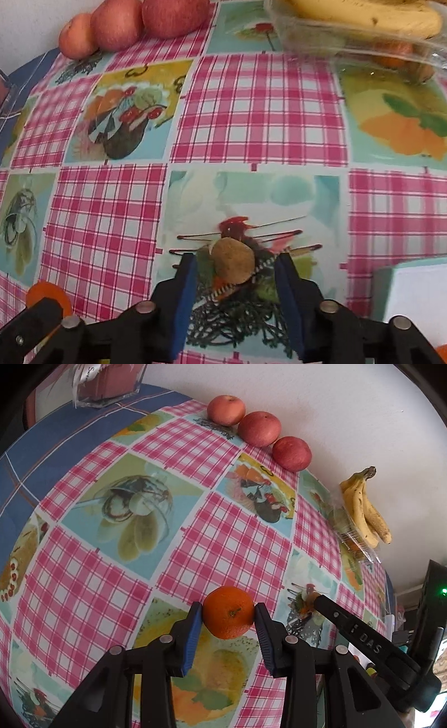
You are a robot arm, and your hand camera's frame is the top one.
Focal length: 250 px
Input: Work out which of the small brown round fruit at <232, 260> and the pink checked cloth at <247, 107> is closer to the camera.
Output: The small brown round fruit
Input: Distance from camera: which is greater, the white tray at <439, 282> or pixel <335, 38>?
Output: Pixel <335, 38>
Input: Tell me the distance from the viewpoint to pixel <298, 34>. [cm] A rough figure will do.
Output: 16 cm
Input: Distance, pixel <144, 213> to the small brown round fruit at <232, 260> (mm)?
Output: 77 mm
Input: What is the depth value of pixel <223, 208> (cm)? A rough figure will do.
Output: 16 cm
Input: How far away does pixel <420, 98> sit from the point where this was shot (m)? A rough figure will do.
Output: 0.16 m
